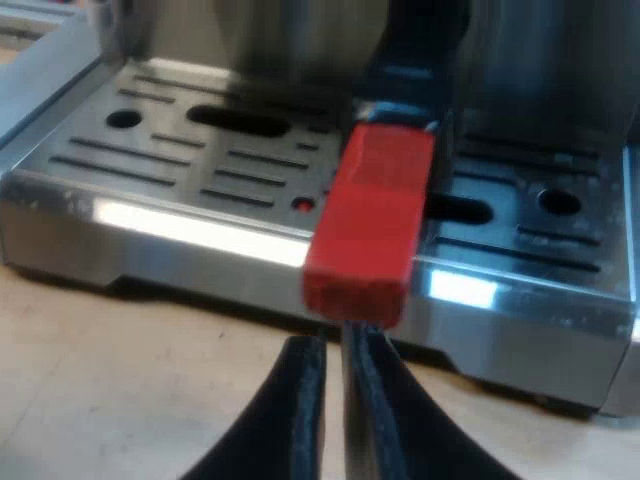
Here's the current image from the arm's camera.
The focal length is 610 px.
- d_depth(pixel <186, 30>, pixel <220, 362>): 6.1cm
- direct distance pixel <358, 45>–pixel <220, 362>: 17.6cm
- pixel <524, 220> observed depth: 27.0cm
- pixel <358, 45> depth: 32.1cm
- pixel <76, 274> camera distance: 29.8cm
